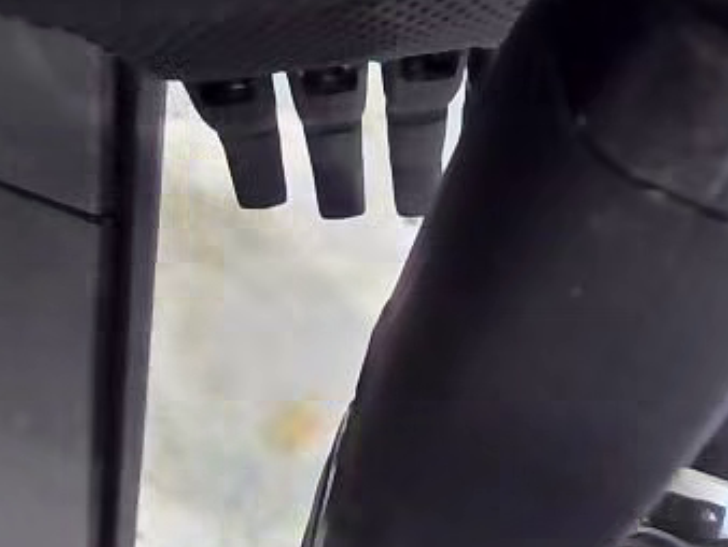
Tell me the distance between point (x=285, y=24) and point (x=513, y=199). (in inches)
1.6 inches

the depth at point (x=632, y=485), in inches?
2.4 inches

Point (x=513, y=199) or point (x=382, y=13), farther from camera?
point (x=382, y=13)

In this picture, how far from the camera is point (x=597, y=283), in inches?
1.9 inches

camera to point (x=670, y=505) distance pls
(in inches)
10.6 inches

What's the range from the camera to point (x=285, y=24), in inches?
2.9 inches

Tell me the distance from the camera to point (x=442, y=268). (in inches)
2.3 inches

Estimate how far point (x=597, y=283) lies from point (x=632, y=485) in the physical scene. (in inches)
0.9 inches

